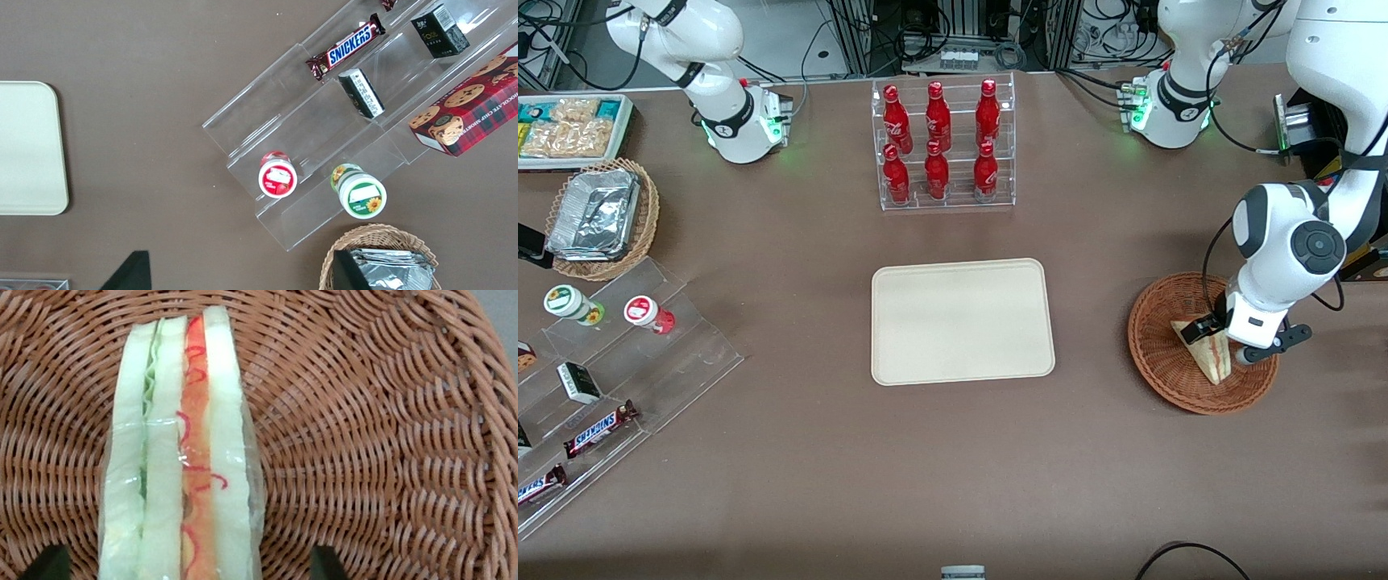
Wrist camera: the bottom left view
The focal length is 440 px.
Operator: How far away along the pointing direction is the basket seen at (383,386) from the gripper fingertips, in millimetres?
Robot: 69mm
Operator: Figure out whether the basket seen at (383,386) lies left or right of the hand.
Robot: Right
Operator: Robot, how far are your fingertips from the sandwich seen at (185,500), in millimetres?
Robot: 36mm
